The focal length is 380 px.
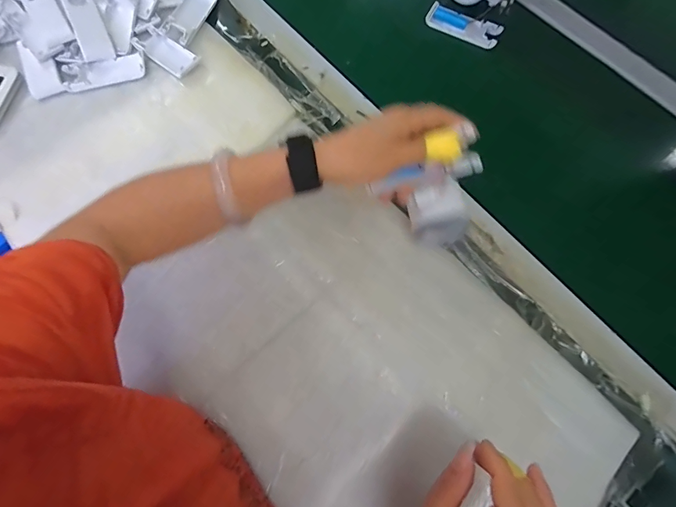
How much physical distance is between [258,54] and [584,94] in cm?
58.5

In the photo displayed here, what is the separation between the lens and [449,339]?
40.3 centimetres

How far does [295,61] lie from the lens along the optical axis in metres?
0.511

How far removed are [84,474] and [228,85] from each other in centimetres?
42.9

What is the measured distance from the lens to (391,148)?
12.87 inches

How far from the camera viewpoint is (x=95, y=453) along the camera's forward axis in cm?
19.1

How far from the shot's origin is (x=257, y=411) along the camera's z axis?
384 mm

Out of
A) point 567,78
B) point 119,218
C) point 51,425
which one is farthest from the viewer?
point 567,78

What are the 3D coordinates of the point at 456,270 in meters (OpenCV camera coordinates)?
(0.128, 0.018, 0.424)

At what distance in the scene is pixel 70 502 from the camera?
0.169 m

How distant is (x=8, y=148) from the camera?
0.441 metres

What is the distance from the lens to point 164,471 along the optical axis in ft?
0.744

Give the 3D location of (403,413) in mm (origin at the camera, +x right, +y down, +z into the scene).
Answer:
(64, 155, 383)

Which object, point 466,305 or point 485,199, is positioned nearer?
point 466,305

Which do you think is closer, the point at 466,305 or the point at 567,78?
the point at 466,305

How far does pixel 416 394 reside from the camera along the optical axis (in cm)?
38.7

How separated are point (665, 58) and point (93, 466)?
1.550 m

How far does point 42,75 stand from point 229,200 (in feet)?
1.194

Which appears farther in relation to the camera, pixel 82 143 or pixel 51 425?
pixel 82 143

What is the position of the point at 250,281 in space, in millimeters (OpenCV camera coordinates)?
(-94, 30, 409)

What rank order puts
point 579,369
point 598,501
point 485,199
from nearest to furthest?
point 598,501
point 579,369
point 485,199

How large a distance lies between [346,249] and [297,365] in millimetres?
132

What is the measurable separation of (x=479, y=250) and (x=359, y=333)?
0.165 meters
